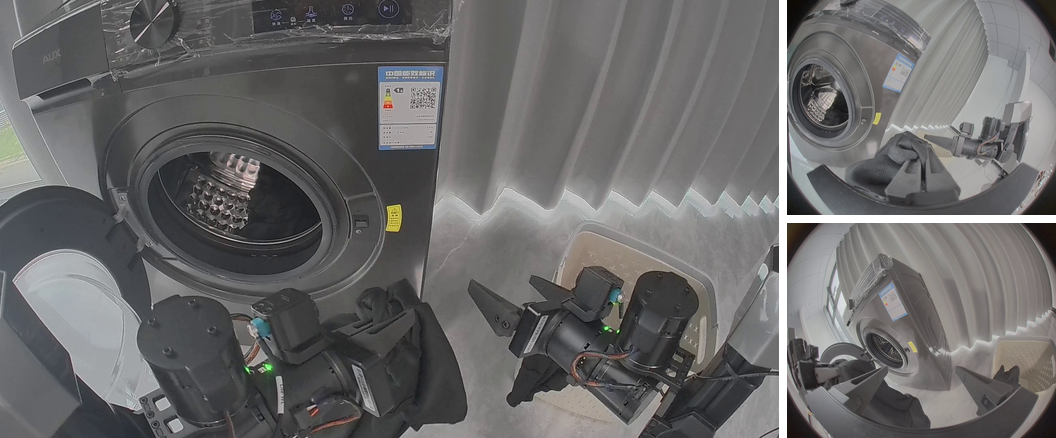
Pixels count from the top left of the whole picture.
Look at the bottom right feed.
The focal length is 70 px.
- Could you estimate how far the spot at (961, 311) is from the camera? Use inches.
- 21.8 inches
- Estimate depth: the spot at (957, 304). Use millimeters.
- 543 millimeters
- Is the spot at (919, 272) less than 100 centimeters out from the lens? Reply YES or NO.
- YES
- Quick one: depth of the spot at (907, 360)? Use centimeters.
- 35.4 centimeters
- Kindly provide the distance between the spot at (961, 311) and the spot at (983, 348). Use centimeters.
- 45.1 centimeters
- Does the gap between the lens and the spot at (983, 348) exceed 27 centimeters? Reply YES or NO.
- YES
